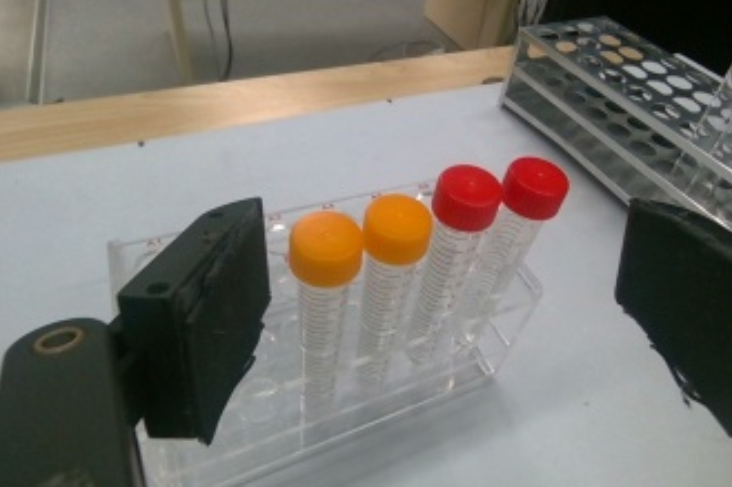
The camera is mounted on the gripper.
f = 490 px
Operator: Could you tell me the width of the orange cap near (x=325, y=247)? Answer in cm. Leave out the unit.
Robot: 2.0
Operator: Straight-line distance, the orange-capped tube near (x=399, y=219) to the orange cap near (x=325, y=247)? Answer in cm. Leave out the unit.
Robot: 2.4
Operator: Between the metal test-tube rack near (x=610, y=94) and the orange cap near (x=325, y=247), which is further from where the shot was taken?
Robot: metal test-tube rack
Operator: What is the distance between the camera and the orange-capped tube near (x=399, y=219)? Answer in cm. Leave out the unit.
Robot: 14.3
